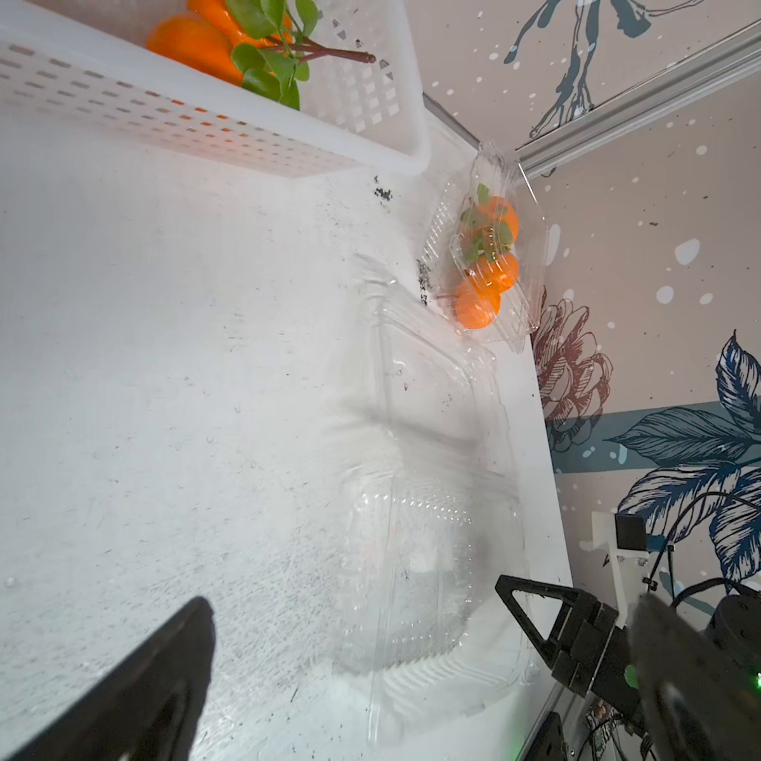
How much reach is still needed along the approach axis to get level with the larger orange located at (184, 38)? Use centimeters. -> 20.4
The container located at (433, 645): still ahead of the fingertips after they advance 11 cm in the direction they face? (yes/no) -> Yes.
To line the hand up with the container located at (433, 645), how far left or right, and how far up or down? Use centimeters. Use signs: + is right and up. -> (1.1, -28.4)
Tell me the sideways distance I'd have to cover to line up with the larger orange located at (184, 38). Use centimeters. Positive means right. -> -12.0
